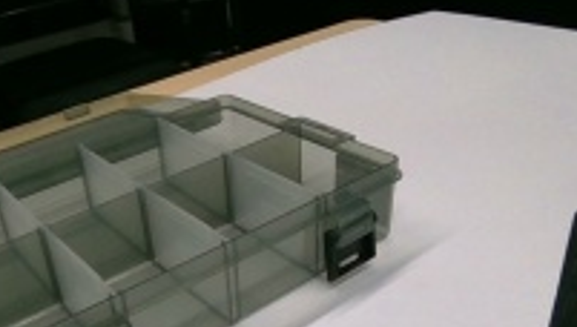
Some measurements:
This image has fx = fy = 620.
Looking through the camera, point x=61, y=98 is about 1.12 m away.
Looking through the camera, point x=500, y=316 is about 0.25 m away.
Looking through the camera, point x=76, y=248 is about 0.26 m away.
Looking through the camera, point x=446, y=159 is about 0.38 m away.
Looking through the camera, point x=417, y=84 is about 0.50 m away.
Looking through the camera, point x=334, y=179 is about 0.32 m away.
